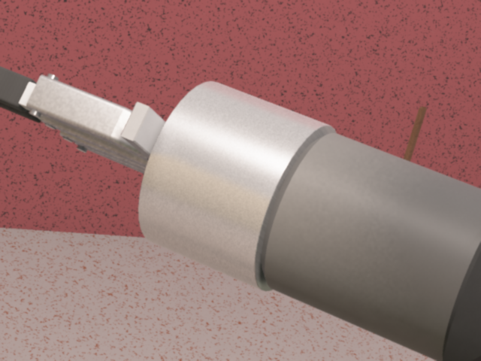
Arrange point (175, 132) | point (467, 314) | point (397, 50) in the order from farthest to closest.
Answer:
point (397, 50) → point (175, 132) → point (467, 314)

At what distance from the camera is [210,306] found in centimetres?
301.0

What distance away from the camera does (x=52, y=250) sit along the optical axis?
3.067m

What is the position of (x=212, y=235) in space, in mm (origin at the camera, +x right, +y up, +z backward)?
(-10, -20, -500)

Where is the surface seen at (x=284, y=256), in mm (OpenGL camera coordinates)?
(16, -27, -490)

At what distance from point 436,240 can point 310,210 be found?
0.148 ft

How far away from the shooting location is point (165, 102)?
3077 mm

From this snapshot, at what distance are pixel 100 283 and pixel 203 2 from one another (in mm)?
643

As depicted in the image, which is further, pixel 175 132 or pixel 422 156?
pixel 422 156

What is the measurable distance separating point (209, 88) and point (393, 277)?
0.104 metres

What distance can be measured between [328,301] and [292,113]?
72 mm

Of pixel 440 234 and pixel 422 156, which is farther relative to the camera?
pixel 422 156

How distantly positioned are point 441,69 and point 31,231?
3.342 ft

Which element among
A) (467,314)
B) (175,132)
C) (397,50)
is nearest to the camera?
(467,314)

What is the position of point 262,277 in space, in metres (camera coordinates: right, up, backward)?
(0.008, -0.035, -0.509)

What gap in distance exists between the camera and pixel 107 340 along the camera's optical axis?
2.791 m

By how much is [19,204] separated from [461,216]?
8.799ft

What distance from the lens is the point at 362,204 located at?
0.479 m

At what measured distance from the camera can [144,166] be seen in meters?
0.535

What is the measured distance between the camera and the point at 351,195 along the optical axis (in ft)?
1.580

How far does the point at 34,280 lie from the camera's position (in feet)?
9.622

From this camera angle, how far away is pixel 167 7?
2.972m
